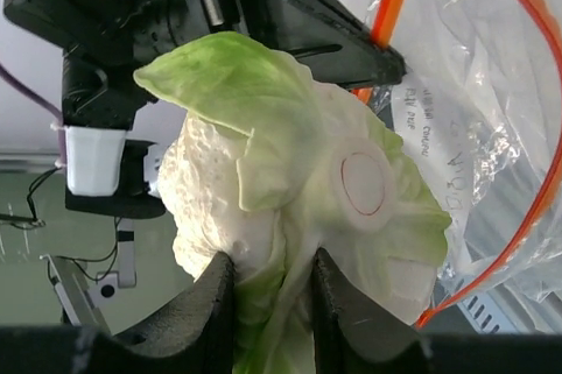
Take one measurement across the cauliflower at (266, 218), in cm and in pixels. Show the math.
Real span ~ 9.1 cm
Endpoints: (175, 252), (414, 165)
Span in pixels = sqrt((414 - 175)**2 + (252 - 165)**2) = 254 px
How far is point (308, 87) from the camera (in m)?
0.150
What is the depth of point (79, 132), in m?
0.408
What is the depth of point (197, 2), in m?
0.247
